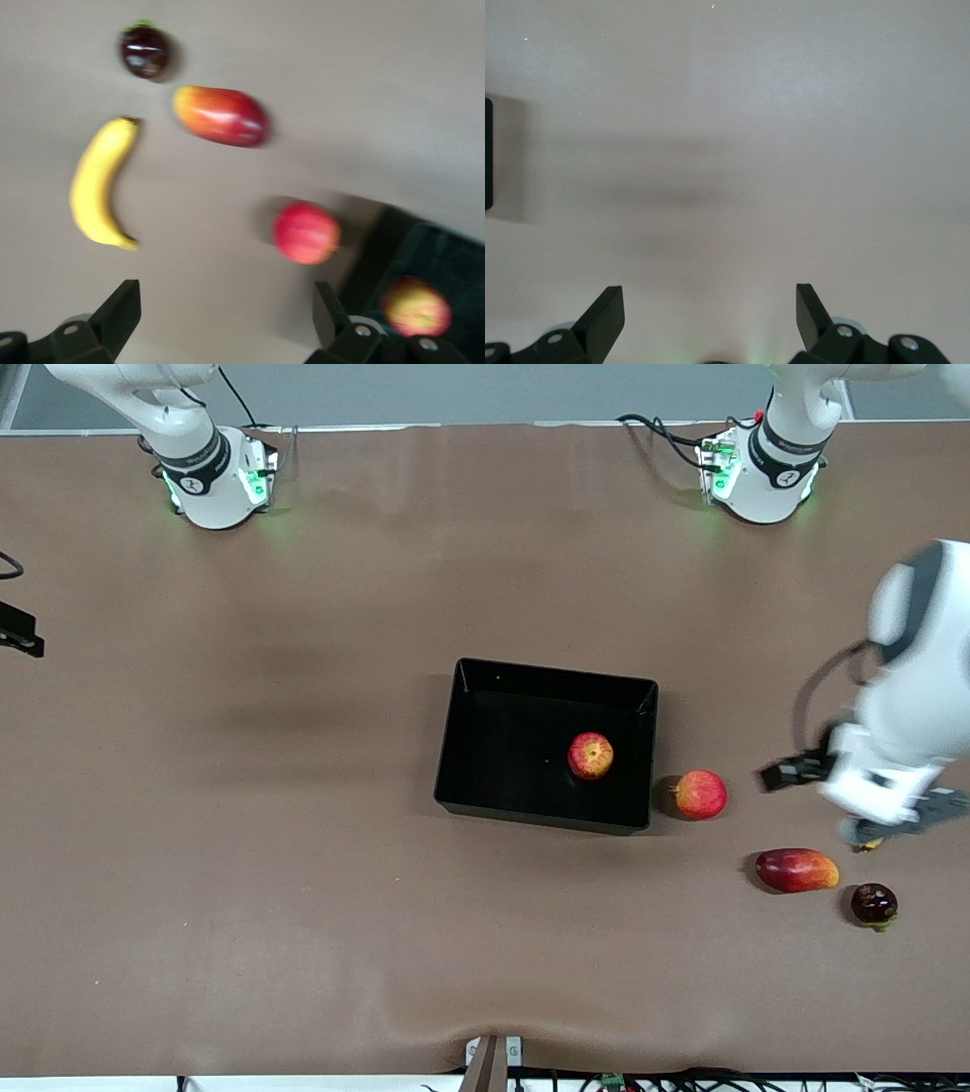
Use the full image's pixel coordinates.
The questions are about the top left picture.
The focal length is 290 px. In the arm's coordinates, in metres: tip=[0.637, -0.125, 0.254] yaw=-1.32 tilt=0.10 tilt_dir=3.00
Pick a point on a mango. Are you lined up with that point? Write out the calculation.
Mango: at (221, 115)
Spot straight below the gripper: (244, 196)
Error right in the image: about -0.022 m
Error up in the image: about 0.109 m
Image right, in the arm's axes = (cos(yaw), sin(yaw)) = (cos(-1.32), sin(-1.32)) = (0.248, -0.969)
Image up, in the arm's axes = (-sin(yaw), cos(yaw)) = (0.969, 0.248)
Move = error right * image right + error up * image up = -0.022 * (0.248, -0.969) + 0.109 * (0.969, 0.248) = (0.100, 0.048) m
Target = tip + move = (0.637, -0.125) + (0.100, 0.048) = (0.737, -0.077) m
Length of the move = sqrt(0.100^2 + 0.048^2) = 0.111 m
Lined up (within 0.02 m)? 0.111 >= 0.02, so no
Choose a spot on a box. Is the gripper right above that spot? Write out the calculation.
Box: at (379, 254)
Spot straight below the gripper: (244, 196)
Error right in the image: about 0.170 m
Error up in the image: about -0.064 m
Image right, in the arm's axes = (cos(yaw), sin(yaw)) = (cos(-1.32), sin(-1.32)) = (0.248, -0.969)
Image up, in the arm's axes = (-sin(yaw), cos(yaw)) = (0.969, 0.248)
Move = error right * image right + error up * image up = 0.170 * (0.248, -0.969) + (-0.064) * (0.969, 0.248) = (-0.020, -0.181) m
Target = tip + move = (0.637, -0.125) + (-0.020, -0.181) = (0.617, -0.306) m
Length of the move = sqrt((-0.020)^2 + (-0.181)^2) = 0.182 m
Lined up (within 0.02 m)? 0.182 >= 0.02, so no
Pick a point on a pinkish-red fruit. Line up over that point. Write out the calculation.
Pinkish-red fruit: at (307, 233)
Spot straight below the gripper: (244, 196)
Error right in the image: about 0.077 m
Error up in the image: about -0.030 m
Image right, in the arm's axes = (cos(yaw), sin(yaw)) = (cos(-1.32), sin(-1.32)) = (0.248, -0.969)
Image up, in the arm's axes = (-sin(yaw), cos(yaw)) = (0.969, 0.248)
Move = error right * image right + error up * image up = 0.077 * (0.248, -0.969) + (-0.030) * (0.969, 0.248) = (-0.010, -0.082) m
Target = tip + move = (0.637, -0.125) + (-0.010, -0.082) = (0.627, -0.207) m
Length of the move = sqrt((-0.010)^2 + (-0.082)^2) = 0.083 m
Lined up before moving (within 0.02 m)? 0.083 >= 0.02, so no
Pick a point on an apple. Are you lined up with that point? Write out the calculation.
Apple: at (416, 307)
Spot straight below the gripper: (244, 196)
Error right in the image: about 0.220 m
Error up in the image: about -0.134 m
Image right, in the arm's axes = (cos(yaw), sin(yaw)) = (cos(-1.32), sin(-1.32)) = (0.248, -0.969)
Image up, in the arm's axes = (-sin(yaw), cos(yaw)) = (0.969, 0.248)
Move = error right * image right + error up * image up = 0.220 * (0.248, -0.969) + (-0.134) * (0.969, 0.248) = (-0.075, -0.246) m
Target = tip + move = (0.637, -0.125) + (-0.075, -0.246) = (0.562, -0.371) m
Length of the move = sqrt((-0.075)^2 + (-0.246)^2) = 0.257 m
Lined up (within 0.02 m)? 0.257 >= 0.02, so no
